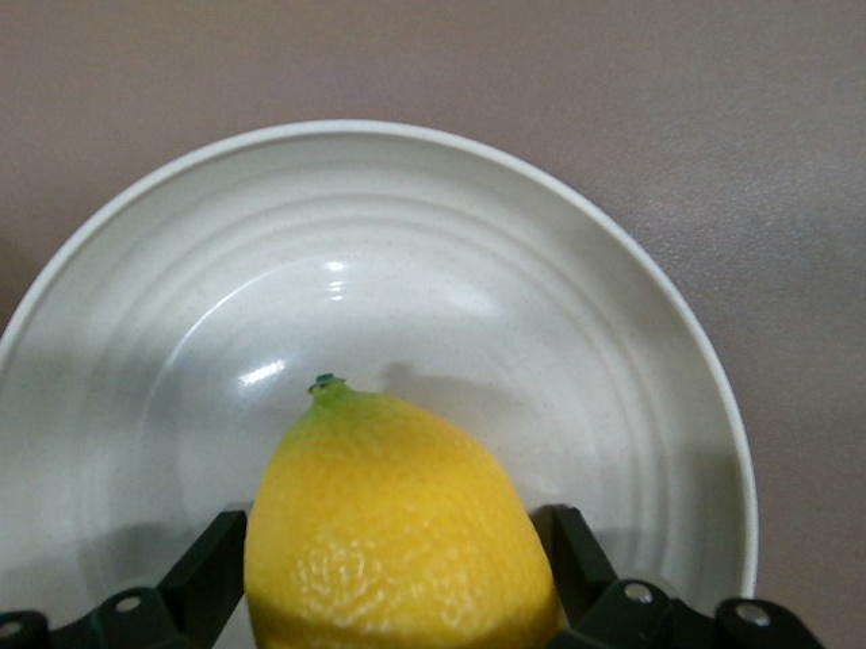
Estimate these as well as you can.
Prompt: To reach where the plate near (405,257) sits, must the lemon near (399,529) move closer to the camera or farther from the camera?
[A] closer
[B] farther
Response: [B] farther

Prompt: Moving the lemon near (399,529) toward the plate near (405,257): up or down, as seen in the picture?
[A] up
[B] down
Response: [A] up

